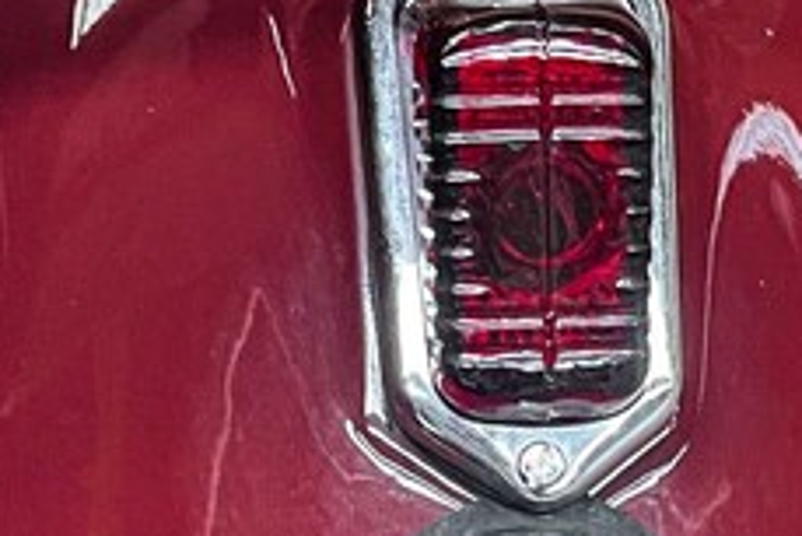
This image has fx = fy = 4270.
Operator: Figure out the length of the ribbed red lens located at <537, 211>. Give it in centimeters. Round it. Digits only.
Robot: 7
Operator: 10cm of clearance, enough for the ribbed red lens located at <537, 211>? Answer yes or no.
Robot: Yes
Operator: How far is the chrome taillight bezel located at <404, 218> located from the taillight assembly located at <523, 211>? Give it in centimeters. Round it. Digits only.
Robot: 2
